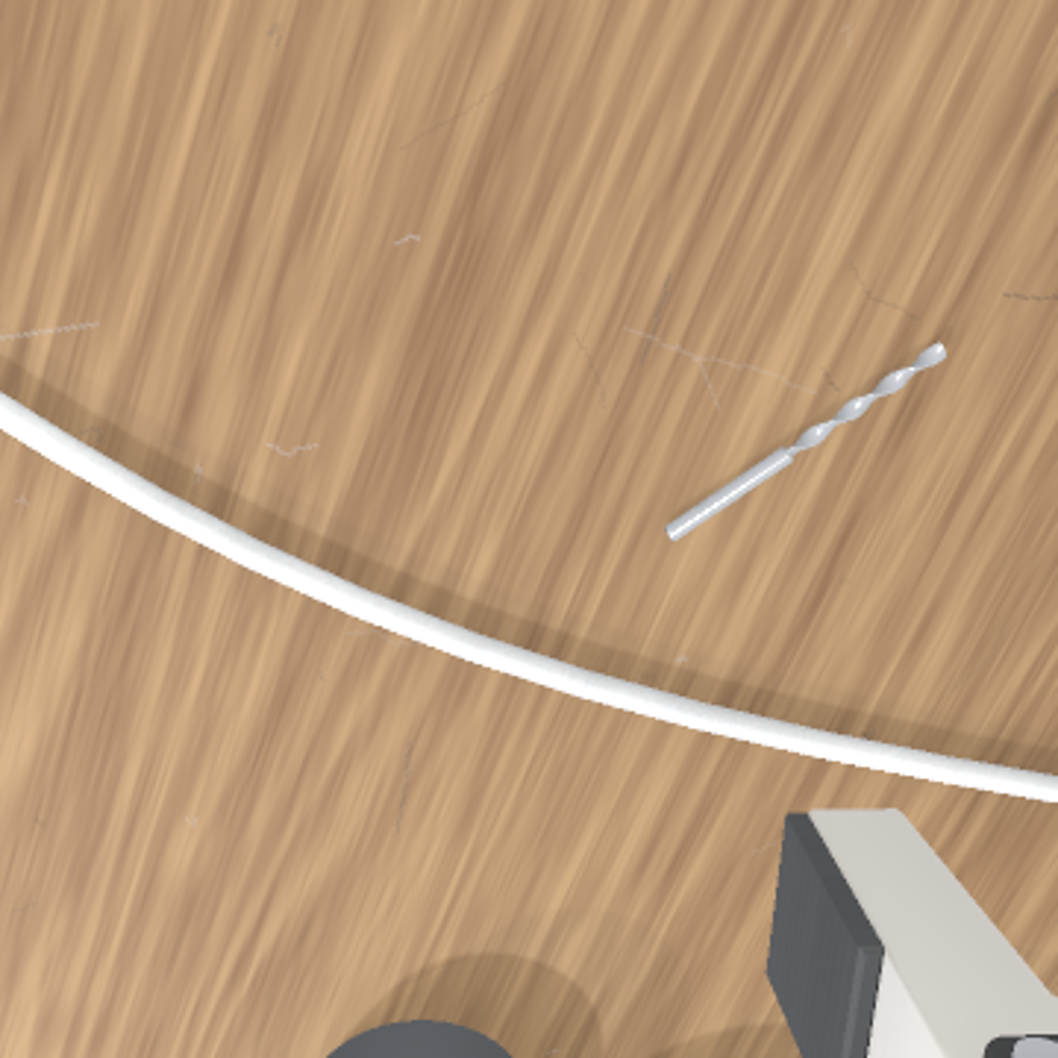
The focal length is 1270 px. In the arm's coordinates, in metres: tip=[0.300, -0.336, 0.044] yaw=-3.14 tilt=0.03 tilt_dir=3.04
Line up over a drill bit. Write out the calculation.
Drill bit: pixel (803, 442)
Spot straight below the gripper: (355, 553)
Error right in the picture ≈ 0.077 m
Error up in the picture ≈ 0.020 m
Picture right, in the arm's axes = (cos(yaw), sin(yaw)) = (cos(-3.14), sin(-3.14)) = (-1.000, -0.002)
Picture up, in the arm's axes = (-sin(yaw), cos(yaw)) = (0.002, -1.000)
Move = error right * picture right + error up * picture up = 0.077 * (-1.000, -0.002) + 0.020 * (0.002, -1.000) = (-0.077, -0.020) m
Goal = tip + move = (0.300, -0.336) + (-0.077, -0.020) = (0.223, -0.356) m
Length of the move = sqrt((-0.077)^2 + (-0.020)^2) = 0.080 m
Already lined up (within 0.02 m)? 0.080 >= 0.02, so no
